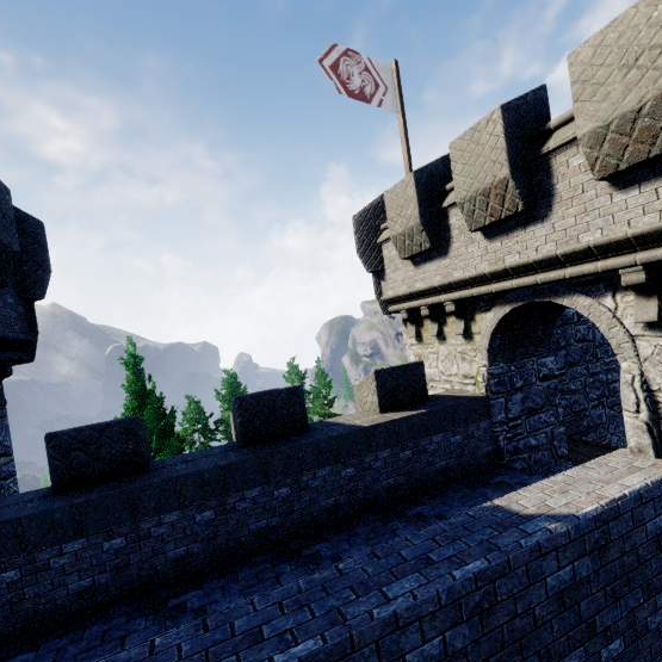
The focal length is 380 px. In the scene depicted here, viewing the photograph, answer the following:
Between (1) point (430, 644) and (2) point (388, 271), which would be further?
(2) point (388, 271)

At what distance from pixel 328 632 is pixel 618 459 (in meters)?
5.21

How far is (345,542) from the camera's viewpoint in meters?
6.59

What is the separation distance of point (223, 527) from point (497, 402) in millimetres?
6366

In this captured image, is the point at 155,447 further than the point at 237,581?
Yes

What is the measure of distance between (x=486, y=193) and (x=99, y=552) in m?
8.74

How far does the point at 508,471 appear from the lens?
27.6ft

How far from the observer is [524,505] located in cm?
497

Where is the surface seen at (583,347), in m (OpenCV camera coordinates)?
(8.26, 0.55, 12.39)

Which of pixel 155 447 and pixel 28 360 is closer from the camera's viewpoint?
pixel 28 360

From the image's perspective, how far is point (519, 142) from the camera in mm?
6574

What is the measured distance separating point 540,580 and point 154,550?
5464mm

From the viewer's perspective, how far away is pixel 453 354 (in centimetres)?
984

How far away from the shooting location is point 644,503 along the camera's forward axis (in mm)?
4965

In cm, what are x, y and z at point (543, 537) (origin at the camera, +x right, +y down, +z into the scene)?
(240, 233, 428)

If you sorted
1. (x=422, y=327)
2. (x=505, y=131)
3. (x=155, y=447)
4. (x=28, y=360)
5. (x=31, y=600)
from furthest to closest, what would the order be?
(x=155, y=447) > (x=422, y=327) > (x=28, y=360) > (x=505, y=131) > (x=31, y=600)

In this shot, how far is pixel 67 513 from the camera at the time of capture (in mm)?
5602

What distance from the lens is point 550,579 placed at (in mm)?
4259

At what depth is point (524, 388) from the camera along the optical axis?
9.12 metres

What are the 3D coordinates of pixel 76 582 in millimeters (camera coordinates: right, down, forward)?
(-3727, 3702, 5601)

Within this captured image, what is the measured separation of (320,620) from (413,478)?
4.75 metres

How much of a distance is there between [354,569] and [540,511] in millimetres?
2483

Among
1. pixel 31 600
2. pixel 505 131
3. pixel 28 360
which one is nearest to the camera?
pixel 31 600
